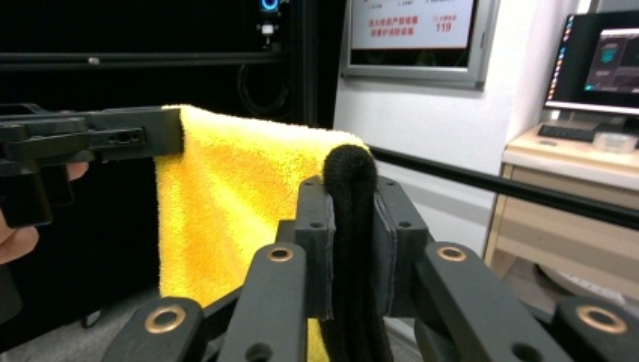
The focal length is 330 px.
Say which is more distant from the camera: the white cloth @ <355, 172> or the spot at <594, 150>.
white cloth not found
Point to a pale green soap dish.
no pale green soap dish in view
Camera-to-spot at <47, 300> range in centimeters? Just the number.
113.4
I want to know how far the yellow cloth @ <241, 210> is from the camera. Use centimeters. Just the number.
16.6
